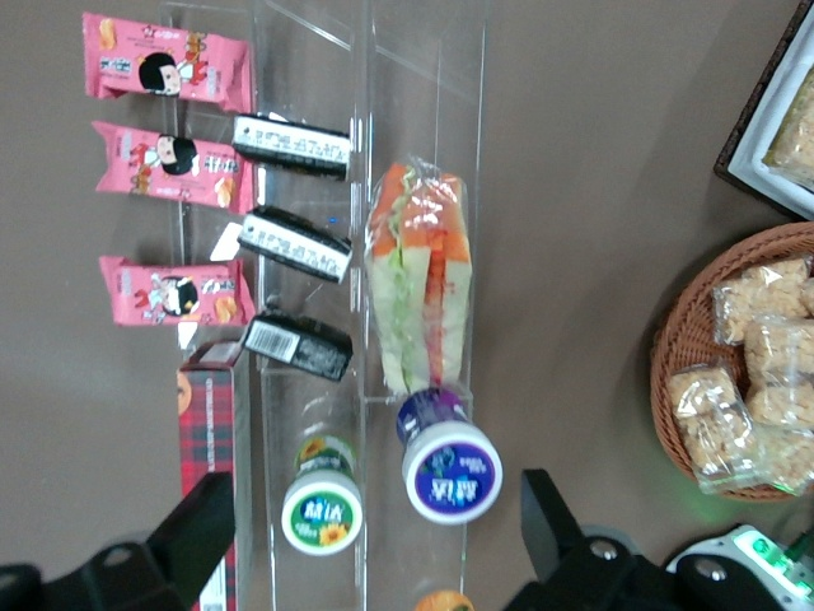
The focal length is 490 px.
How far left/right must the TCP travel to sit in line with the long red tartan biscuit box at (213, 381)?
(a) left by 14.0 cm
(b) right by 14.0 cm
a

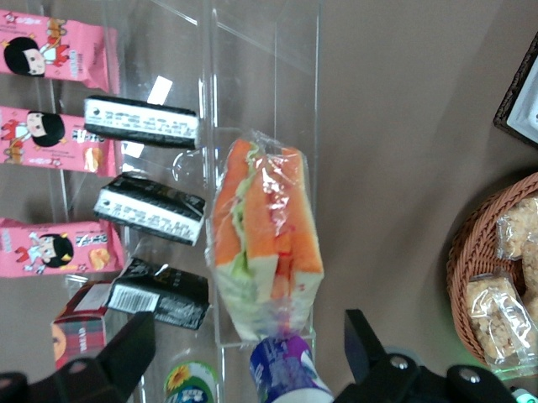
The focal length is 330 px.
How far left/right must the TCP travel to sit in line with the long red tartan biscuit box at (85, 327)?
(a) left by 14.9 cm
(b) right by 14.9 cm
a

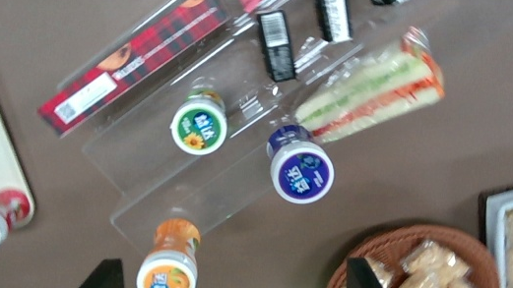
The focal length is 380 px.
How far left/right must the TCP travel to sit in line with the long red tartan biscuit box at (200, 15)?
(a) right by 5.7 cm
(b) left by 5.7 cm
b

